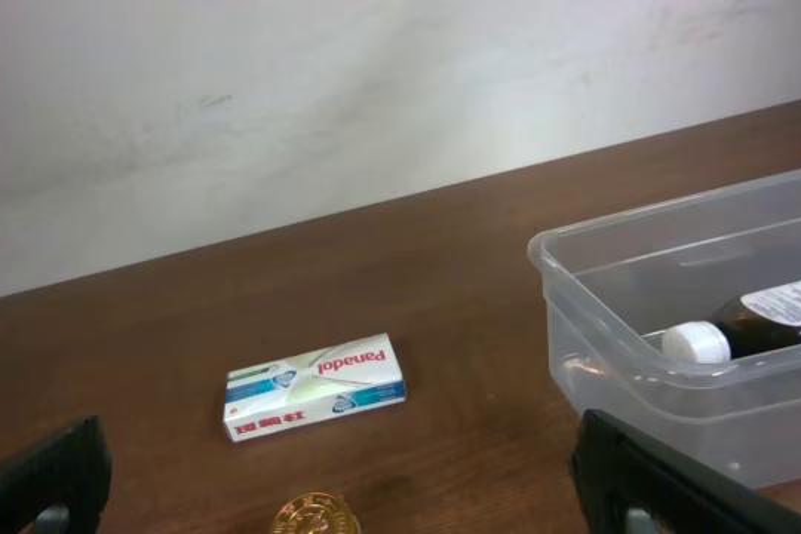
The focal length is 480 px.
- The box at 333,383 — how wide is it in reality?
Options: 4.8 cm | 3.4 cm
- 4.8 cm
- What's the range from the camera to the dark bottle at 767,321?
Options: 52.1 cm | 14.9 cm | 27.8 cm
- 27.8 cm
- What does the box at 333,383 measure lengthwise?
Options: 6.5 cm | 22.8 cm | 12.2 cm
- 12.2 cm
- Determine the distance from the box at 333,383 to the white cap at 694,343.
Options: 22.1 cm | 10.2 cm | 47.9 cm
- 22.1 cm
